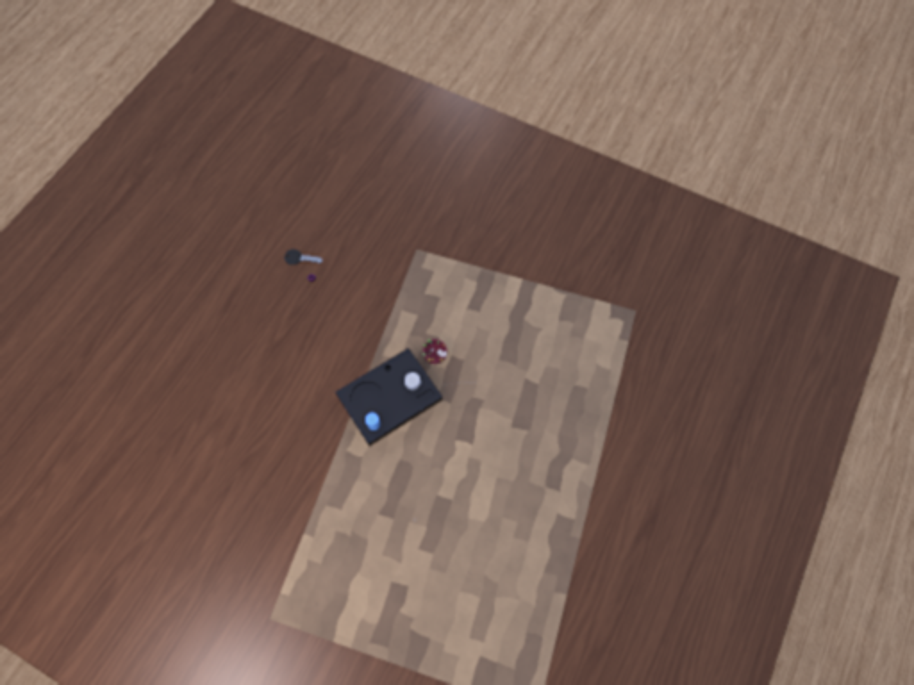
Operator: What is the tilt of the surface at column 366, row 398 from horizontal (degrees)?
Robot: approximately 1 deg
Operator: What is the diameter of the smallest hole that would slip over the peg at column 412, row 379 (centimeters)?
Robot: approximately 2 centimeters
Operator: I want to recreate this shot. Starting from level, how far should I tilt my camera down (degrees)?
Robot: approximately 67 deg
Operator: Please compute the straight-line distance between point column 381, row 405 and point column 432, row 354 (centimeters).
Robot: approximately 10 centimeters
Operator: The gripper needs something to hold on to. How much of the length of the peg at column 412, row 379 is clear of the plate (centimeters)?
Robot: approximately 1 centimeter
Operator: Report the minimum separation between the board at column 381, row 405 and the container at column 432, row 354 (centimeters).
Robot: approximately 1 centimeter
